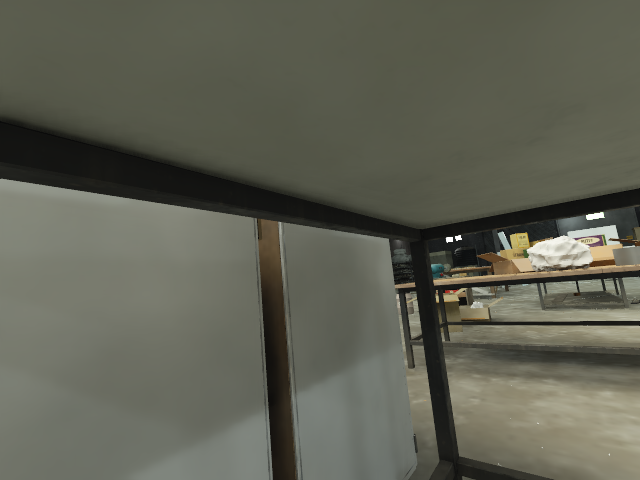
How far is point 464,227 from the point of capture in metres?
0.782

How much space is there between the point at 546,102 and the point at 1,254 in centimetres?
52.1

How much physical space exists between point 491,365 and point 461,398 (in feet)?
2.282

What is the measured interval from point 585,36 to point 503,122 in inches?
3.89

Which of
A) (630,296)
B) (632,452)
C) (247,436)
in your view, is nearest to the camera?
(247,436)

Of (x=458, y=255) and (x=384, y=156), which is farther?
(x=458, y=255)

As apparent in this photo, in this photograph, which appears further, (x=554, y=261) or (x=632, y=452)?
(x=554, y=261)

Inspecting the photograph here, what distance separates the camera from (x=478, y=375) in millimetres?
1976

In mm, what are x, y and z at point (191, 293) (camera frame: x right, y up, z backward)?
(-189, -79, -448)

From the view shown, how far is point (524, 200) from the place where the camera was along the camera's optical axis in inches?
24.11

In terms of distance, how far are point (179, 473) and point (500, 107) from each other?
55.0 cm

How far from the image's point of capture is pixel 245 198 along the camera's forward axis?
0.369 metres

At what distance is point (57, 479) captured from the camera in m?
0.305

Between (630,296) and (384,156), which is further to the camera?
(630,296)

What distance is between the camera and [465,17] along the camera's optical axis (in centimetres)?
16.1

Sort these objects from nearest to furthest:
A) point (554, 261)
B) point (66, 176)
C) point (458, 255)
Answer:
point (66, 176) < point (554, 261) < point (458, 255)

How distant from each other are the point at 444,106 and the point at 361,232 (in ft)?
1.255

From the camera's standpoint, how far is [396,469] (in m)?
0.819

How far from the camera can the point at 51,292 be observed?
1.067ft

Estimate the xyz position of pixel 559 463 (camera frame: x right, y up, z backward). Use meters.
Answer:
(0.809, -0.755, -1.027)

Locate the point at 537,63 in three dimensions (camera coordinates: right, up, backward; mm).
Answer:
(145, 118, -203)

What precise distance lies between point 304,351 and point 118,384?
33.3cm

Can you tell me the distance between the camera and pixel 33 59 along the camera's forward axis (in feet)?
0.533
